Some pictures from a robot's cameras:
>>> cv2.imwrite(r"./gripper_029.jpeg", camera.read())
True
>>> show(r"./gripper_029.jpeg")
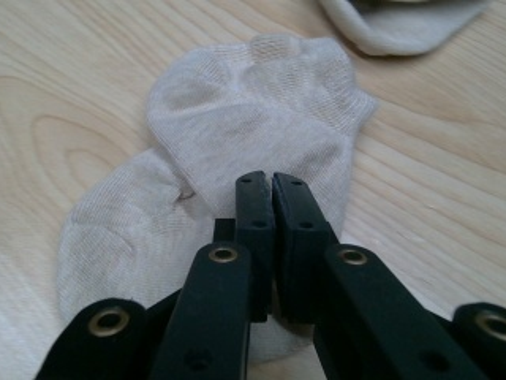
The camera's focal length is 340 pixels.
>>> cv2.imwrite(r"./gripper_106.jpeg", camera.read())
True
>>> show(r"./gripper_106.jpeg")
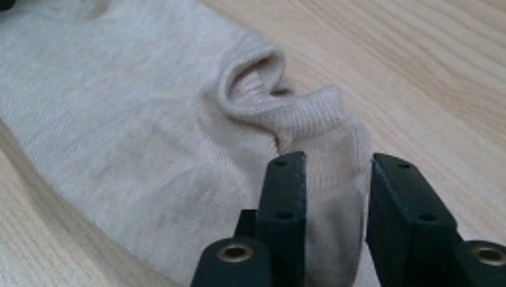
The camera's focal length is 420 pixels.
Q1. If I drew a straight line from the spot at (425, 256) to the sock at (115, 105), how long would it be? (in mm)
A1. 116

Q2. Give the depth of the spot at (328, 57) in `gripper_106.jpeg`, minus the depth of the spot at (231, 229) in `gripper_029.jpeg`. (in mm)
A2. 89

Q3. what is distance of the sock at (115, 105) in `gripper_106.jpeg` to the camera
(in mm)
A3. 150

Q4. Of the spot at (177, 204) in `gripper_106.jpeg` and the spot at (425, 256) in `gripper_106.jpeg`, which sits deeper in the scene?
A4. spot at (177, 204) in `gripper_106.jpeg`

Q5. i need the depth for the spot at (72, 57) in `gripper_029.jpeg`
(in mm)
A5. 144

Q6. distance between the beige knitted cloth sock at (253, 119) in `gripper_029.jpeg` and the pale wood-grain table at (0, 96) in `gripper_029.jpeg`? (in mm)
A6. 103

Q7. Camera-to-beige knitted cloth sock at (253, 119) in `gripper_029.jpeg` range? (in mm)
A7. 111

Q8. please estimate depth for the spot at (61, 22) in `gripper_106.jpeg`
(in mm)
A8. 179

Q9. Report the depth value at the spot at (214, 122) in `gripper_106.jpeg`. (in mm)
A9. 136

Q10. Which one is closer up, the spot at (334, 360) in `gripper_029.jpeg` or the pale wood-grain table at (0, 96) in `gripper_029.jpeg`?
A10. spot at (334, 360) in `gripper_029.jpeg`

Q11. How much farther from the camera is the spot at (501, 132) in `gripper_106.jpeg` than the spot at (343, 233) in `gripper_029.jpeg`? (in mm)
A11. 38

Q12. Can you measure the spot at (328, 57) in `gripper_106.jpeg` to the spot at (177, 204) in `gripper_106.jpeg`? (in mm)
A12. 94

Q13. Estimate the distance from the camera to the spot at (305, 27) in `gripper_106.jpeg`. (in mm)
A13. 185

